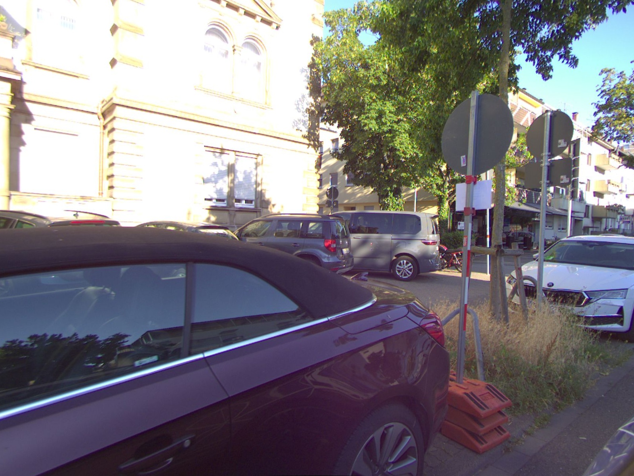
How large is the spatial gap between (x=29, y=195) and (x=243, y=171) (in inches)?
250

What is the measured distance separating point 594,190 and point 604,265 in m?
46.3

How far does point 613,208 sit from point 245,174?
45.7 metres

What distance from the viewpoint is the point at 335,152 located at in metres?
17.2

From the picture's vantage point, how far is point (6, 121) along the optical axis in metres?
10.5

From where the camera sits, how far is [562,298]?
5.58 metres

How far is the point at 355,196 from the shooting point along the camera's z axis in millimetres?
30409

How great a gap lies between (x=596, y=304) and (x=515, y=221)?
103 feet

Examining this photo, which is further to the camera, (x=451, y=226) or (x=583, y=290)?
(x=451, y=226)

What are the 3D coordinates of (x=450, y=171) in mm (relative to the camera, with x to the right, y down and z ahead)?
(7298, -3531, 21532)

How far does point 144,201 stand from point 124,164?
3.73ft

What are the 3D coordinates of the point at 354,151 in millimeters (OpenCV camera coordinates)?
(1559, -3426, 16214)

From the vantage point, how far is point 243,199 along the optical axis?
1415 cm

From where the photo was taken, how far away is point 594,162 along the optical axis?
4354 centimetres

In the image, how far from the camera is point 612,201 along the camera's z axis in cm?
4921

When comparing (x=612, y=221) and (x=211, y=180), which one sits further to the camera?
(x=612, y=221)

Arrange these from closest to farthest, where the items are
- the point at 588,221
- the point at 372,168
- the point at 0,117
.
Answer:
the point at 0,117 < the point at 372,168 < the point at 588,221

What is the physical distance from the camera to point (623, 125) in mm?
20798

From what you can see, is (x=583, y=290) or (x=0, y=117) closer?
(x=583, y=290)

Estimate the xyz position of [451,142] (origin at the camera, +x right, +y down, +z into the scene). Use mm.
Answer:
(1093, -742, 3191)

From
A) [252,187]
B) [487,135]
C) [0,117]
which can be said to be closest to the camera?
[487,135]

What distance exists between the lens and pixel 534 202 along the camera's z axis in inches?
1068

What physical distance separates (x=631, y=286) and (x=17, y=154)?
46.1 feet
